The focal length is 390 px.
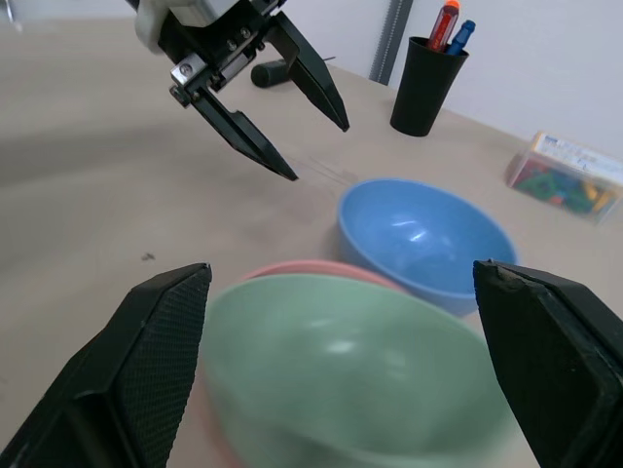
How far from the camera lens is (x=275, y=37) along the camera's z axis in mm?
242

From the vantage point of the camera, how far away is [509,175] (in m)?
0.524

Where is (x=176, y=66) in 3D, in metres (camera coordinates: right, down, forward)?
(-0.075, -0.098, 0.222)

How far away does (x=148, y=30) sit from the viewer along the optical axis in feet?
0.720

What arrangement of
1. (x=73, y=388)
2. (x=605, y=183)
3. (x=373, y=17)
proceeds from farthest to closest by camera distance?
(x=373, y=17)
(x=605, y=183)
(x=73, y=388)

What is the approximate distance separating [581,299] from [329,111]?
216 mm

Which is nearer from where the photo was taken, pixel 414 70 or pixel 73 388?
pixel 73 388

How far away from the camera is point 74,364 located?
0.060 meters

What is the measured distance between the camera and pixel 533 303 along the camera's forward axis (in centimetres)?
7.1

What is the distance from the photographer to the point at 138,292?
76 mm

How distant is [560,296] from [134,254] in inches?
10.37

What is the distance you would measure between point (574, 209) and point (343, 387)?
41.6cm

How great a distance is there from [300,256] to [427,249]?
0.114m

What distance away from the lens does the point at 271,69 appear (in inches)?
22.30

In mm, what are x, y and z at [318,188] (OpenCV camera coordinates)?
(13, -48, 394)

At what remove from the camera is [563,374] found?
63 mm

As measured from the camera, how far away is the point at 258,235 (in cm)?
31.6

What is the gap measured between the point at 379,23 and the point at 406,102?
17.27 inches

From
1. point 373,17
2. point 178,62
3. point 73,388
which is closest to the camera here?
point 73,388

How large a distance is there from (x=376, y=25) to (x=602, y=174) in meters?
0.617

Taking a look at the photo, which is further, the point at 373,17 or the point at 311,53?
the point at 373,17

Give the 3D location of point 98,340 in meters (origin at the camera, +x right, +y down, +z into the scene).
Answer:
(-0.035, 0.017, 0.064)

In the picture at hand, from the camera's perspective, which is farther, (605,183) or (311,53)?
(605,183)
